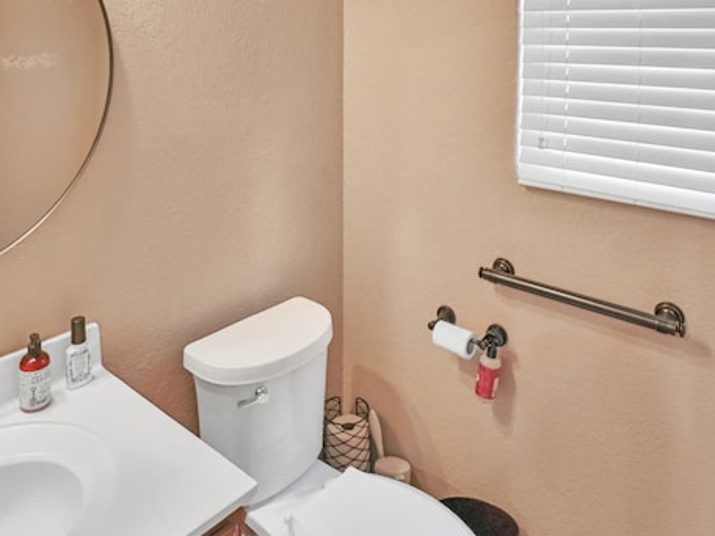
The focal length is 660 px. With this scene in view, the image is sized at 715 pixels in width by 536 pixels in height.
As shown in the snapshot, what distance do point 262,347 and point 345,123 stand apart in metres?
0.77

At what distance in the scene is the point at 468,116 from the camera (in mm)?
1705

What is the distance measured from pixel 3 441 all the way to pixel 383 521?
0.81 meters

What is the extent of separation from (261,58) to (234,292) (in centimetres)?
61

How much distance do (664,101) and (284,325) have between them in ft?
3.24

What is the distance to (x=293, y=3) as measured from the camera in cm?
173

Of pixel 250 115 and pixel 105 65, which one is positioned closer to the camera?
pixel 105 65

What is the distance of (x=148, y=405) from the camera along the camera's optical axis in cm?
129

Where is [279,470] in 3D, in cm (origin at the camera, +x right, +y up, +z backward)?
(-19, -50, -163)

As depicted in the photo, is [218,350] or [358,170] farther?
[358,170]

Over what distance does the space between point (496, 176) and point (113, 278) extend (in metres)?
0.96

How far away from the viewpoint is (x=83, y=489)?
105cm

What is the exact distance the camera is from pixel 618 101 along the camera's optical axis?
1463 millimetres

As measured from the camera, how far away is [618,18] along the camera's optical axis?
1428mm

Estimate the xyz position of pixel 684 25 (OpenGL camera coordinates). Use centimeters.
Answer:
(64, 48, -135)

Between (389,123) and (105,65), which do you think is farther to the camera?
(389,123)

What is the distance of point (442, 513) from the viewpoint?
60.3 inches

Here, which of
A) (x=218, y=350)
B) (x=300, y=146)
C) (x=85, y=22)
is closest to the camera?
(x=85, y=22)

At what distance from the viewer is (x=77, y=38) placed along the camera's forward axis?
1.25 m

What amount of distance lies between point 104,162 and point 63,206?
13 cm

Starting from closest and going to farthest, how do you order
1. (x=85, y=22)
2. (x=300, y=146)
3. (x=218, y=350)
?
(x=85, y=22) < (x=218, y=350) < (x=300, y=146)

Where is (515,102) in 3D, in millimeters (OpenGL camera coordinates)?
(377, 399, -1622)

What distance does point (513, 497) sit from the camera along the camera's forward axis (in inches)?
73.4
